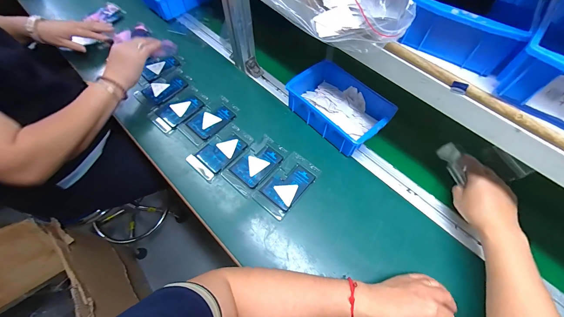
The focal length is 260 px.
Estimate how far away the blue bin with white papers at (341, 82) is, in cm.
55.7
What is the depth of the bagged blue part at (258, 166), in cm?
51.4
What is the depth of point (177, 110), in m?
0.580
